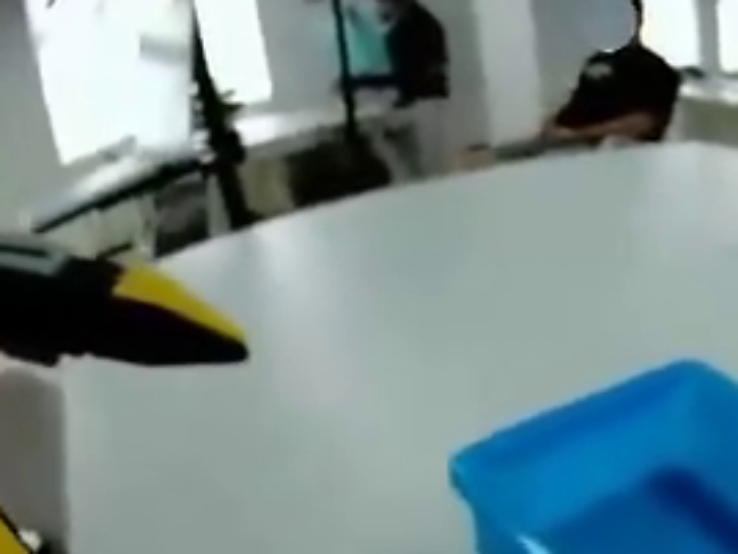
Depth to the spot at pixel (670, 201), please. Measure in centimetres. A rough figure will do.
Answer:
64 centimetres
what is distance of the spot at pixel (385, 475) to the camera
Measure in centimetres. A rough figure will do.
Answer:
26 centimetres
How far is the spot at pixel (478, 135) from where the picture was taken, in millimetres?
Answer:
4420 millimetres
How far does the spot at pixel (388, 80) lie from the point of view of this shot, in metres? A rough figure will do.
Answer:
1.96 metres
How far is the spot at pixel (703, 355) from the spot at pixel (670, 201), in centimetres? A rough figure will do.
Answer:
39 centimetres
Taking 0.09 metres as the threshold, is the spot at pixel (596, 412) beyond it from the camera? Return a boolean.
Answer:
true
